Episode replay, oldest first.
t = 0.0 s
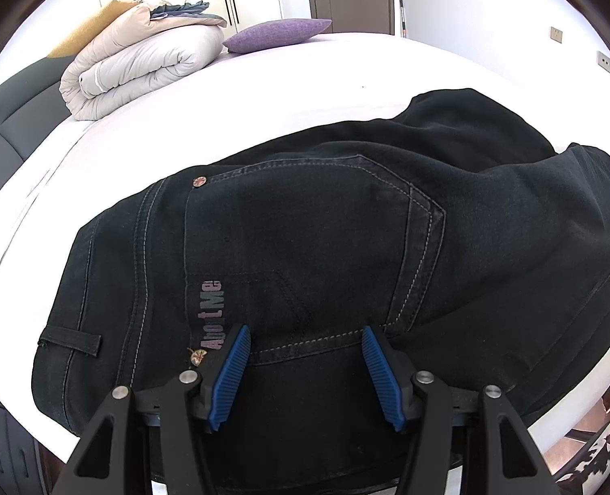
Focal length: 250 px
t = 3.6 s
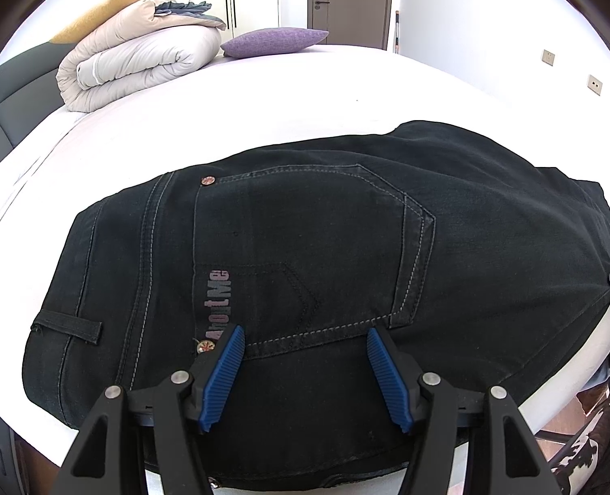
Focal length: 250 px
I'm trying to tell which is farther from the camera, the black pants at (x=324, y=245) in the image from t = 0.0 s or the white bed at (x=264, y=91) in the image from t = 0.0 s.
The white bed.
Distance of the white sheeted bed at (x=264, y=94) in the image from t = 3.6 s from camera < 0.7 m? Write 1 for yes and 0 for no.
1
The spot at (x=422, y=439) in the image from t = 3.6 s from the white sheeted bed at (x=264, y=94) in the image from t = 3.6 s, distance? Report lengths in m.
0.424 m.
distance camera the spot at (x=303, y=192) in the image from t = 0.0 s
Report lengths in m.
0.122 m.
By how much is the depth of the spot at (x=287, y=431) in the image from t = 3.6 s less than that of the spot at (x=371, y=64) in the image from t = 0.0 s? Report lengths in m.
0.282 m.
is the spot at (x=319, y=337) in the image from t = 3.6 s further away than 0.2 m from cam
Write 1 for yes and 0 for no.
0
